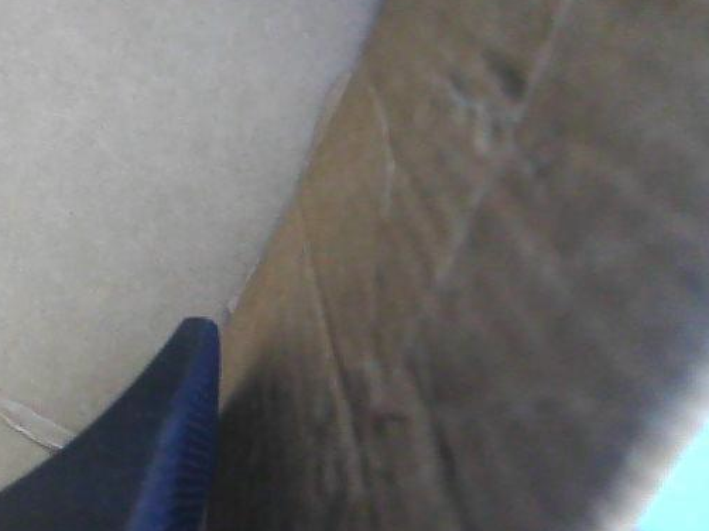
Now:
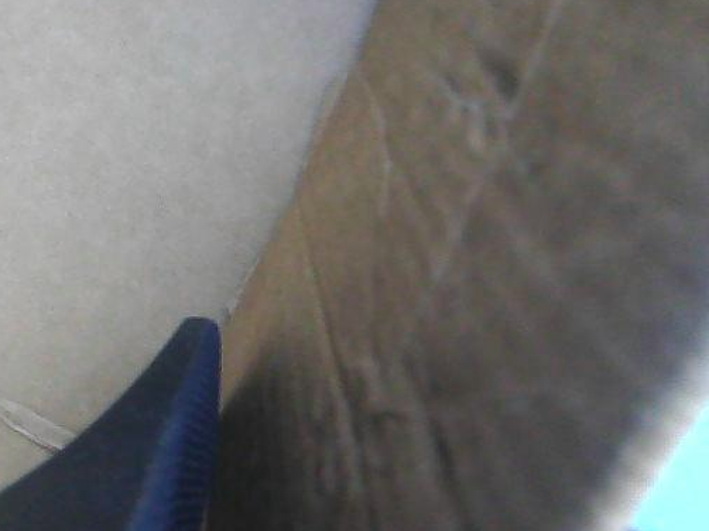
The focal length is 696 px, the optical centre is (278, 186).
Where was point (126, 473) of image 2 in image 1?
on the gripper
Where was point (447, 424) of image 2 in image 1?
on the gripper
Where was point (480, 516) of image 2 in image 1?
on the gripper
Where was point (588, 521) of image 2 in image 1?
on the gripper
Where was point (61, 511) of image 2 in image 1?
on the gripper
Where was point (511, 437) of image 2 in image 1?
on the gripper
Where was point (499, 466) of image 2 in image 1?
on the gripper
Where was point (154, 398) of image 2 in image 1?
on the gripper
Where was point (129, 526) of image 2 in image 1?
on the gripper
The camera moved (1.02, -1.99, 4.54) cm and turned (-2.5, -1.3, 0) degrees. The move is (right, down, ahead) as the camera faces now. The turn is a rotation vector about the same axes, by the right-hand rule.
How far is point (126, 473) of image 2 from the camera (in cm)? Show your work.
Same point in image 1: it moves with the camera, so can't triangulate
Depth ≈ 7.3 cm
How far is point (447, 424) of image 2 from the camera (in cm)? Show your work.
Same point in image 1: it moves with the camera, so can't triangulate
Depth ≈ 7.8 cm
